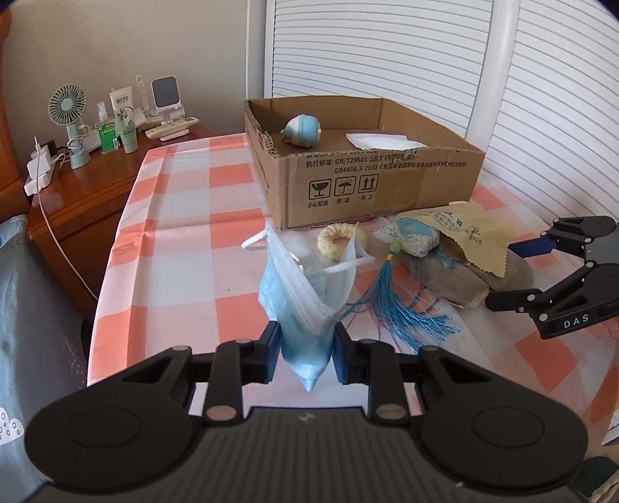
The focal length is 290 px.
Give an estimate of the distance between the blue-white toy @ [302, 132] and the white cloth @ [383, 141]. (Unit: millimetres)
About 113 mm.
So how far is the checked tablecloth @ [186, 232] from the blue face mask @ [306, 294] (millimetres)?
About 183 mm.
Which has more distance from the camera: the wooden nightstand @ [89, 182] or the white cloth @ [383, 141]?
The wooden nightstand.
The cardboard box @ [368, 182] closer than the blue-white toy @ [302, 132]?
Yep.
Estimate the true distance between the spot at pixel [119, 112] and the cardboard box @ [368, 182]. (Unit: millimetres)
About 558 mm.
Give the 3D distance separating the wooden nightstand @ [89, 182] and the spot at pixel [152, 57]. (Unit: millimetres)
About 478 mm.
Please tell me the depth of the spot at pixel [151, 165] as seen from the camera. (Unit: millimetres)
About 367 mm.
